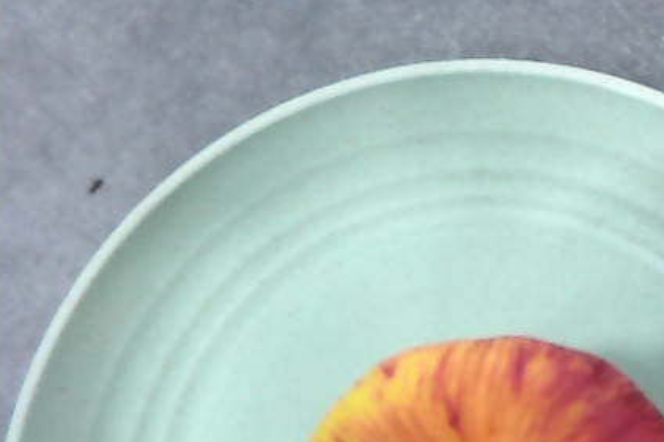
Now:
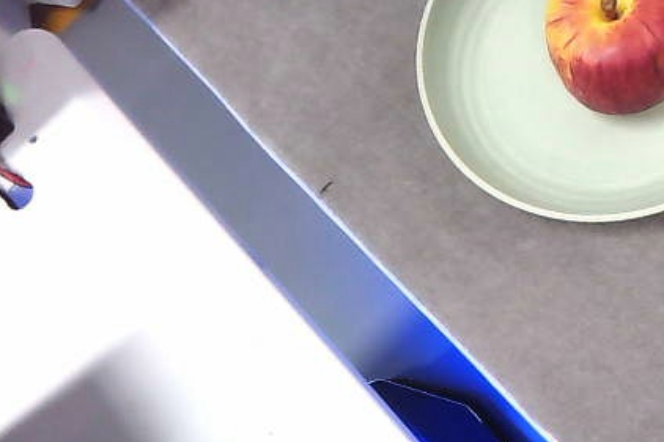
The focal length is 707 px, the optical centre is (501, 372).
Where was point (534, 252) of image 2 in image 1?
out of view
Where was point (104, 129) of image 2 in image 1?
out of view
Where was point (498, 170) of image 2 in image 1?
out of view
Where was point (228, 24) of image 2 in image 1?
out of view
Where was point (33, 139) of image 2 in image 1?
out of view
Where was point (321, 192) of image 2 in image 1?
out of view
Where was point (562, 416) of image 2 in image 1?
out of view
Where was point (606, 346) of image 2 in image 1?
out of view
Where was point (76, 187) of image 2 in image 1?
out of view
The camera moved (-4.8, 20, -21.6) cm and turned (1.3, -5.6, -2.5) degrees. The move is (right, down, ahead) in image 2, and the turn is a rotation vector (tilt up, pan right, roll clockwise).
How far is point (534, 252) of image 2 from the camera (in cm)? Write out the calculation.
Same point in image 1: out of view, so can't triangulate
Depth ≈ 37.0 cm
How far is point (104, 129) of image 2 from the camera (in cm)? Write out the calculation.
Same point in image 1: out of view, so can't triangulate
Depth ≈ 43.7 cm
